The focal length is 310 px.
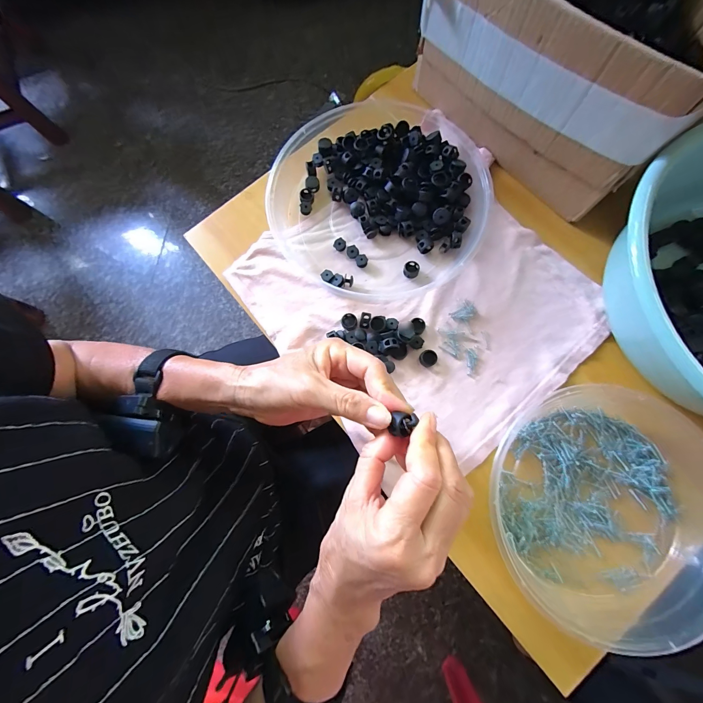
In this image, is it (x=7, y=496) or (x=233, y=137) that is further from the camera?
(x=233, y=137)

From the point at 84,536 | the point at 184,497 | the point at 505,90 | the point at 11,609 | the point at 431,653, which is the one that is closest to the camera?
the point at 11,609

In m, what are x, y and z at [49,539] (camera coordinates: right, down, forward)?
(-0.159, 0.099, 0.162)

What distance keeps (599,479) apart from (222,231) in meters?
0.48

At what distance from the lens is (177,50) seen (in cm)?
99.3

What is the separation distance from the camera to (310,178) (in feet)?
1.18

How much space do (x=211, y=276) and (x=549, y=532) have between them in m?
0.94

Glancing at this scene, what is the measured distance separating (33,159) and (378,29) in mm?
1275

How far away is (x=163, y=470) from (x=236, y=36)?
1428 millimetres

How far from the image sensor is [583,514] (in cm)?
29.0

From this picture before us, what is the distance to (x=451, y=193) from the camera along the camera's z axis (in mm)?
338

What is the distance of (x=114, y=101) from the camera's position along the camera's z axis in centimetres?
102.6

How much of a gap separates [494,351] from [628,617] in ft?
0.84

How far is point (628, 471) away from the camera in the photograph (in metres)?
0.29

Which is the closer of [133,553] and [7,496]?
[7,496]

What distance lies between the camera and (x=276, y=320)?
337 millimetres

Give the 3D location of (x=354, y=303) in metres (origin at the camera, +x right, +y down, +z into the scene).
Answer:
(0.003, -0.053, 0.343)

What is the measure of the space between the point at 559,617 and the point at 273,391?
0.30m

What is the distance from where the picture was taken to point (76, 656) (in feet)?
0.48

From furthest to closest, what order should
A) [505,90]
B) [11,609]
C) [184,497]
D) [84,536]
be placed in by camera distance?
[505,90] > [184,497] > [84,536] > [11,609]

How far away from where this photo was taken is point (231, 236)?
37.0 centimetres

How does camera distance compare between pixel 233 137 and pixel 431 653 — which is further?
pixel 233 137

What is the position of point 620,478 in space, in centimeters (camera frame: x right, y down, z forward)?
(25.5, 12.1, 29.5)
